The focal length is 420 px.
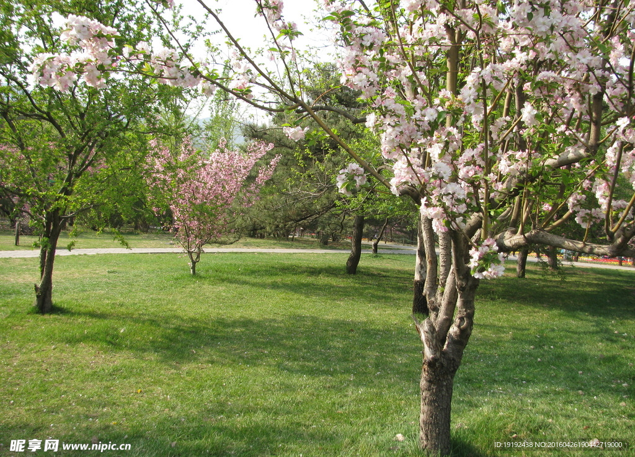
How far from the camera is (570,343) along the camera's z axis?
7.77 m

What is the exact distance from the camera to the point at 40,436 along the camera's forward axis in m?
3.53

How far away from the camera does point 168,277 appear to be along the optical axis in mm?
13000

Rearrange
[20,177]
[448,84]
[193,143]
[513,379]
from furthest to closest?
[193,143] > [20,177] > [513,379] > [448,84]

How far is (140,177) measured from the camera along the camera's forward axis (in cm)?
759

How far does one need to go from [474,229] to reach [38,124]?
7545 mm

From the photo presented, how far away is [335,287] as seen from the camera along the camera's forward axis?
44.5 ft

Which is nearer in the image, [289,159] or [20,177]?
[20,177]

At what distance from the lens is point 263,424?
3.94 m

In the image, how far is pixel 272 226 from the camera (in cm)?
1562

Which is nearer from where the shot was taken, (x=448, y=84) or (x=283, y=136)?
(x=448, y=84)

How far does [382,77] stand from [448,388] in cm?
234

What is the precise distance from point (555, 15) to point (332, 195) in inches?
464

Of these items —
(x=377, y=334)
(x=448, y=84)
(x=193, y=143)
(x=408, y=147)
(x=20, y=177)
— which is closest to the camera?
(x=408, y=147)

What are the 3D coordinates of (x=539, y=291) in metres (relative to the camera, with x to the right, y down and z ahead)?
(7.72, 2.20, 14.70)

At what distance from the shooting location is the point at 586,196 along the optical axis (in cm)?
306

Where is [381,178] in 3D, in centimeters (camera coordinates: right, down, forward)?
(41, -33, 275)

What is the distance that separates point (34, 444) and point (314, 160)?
37.6ft

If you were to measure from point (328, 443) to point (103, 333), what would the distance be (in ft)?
15.8

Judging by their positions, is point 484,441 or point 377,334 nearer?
point 484,441

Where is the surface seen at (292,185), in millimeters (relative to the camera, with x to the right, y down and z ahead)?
(-878, -1518, 14758)

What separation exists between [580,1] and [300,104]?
2.08m

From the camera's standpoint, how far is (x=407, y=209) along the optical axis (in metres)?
12.0
